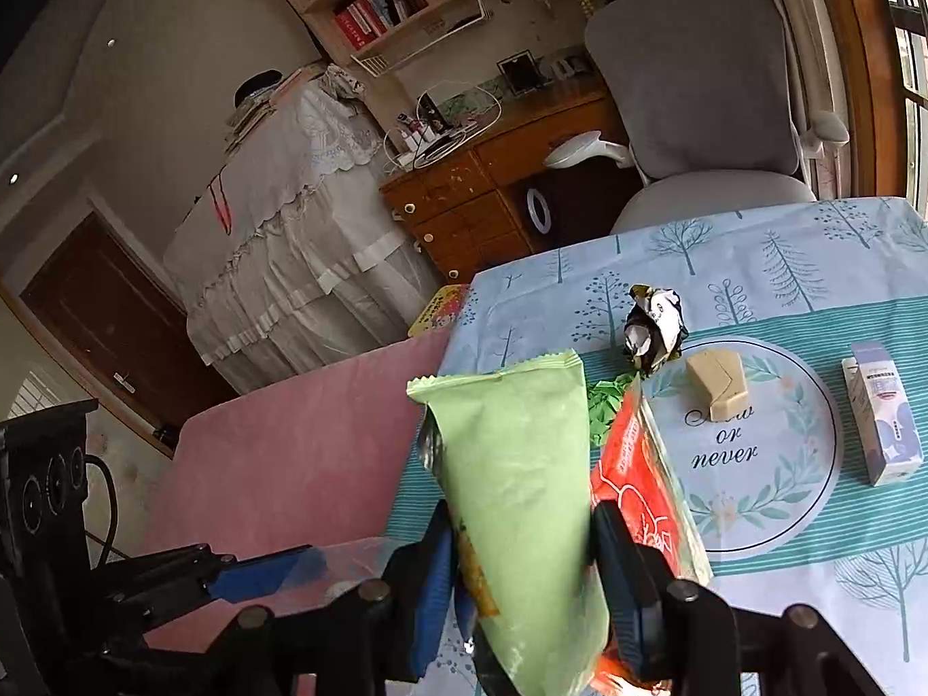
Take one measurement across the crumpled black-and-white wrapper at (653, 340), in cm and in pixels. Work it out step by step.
Real size ≈ 7.3 cm
Edges: (649, 374), (661, 287)
Apparent size = √((661 − 649)² + (374 − 287)²) = 88 px
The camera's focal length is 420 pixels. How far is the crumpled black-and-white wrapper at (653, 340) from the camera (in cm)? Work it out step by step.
Depth = focal length × real size ÷ apparent size = 420 × 7.3 ÷ 88 = 34.8 cm
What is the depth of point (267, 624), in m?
0.064
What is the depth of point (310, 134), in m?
1.033
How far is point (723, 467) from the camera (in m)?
0.289
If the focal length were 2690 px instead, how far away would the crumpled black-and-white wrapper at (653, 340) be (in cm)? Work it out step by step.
Depth = focal length × real size ÷ apparent size = 2690 × 7.3 ÷ 88 = 223.1 cm
